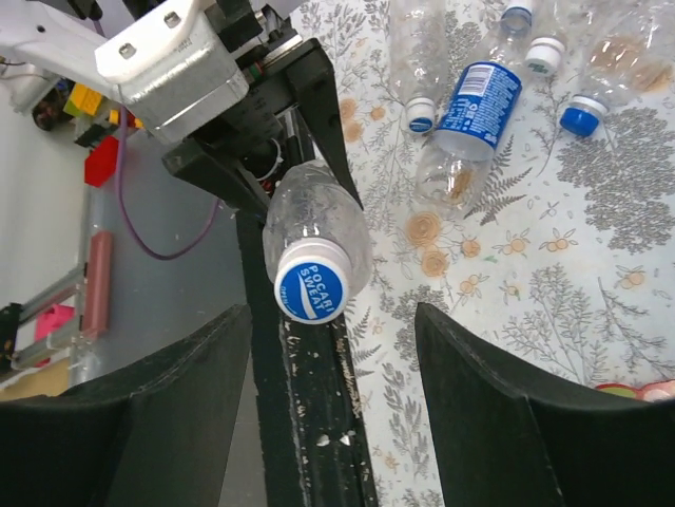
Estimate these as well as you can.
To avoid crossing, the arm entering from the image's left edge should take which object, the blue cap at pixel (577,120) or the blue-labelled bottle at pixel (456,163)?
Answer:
The blue-labelled bottle
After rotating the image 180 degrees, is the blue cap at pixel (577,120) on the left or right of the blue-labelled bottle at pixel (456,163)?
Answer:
Left
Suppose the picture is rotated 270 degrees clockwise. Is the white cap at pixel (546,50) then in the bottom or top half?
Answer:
Top
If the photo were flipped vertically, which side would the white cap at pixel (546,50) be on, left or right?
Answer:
Right
